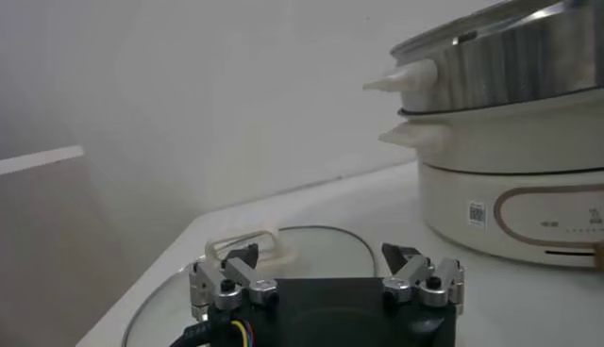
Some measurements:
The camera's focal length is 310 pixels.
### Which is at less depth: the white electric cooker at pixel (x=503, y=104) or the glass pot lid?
white electric cooker

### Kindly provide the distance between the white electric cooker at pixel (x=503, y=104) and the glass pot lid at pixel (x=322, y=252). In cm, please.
25.9

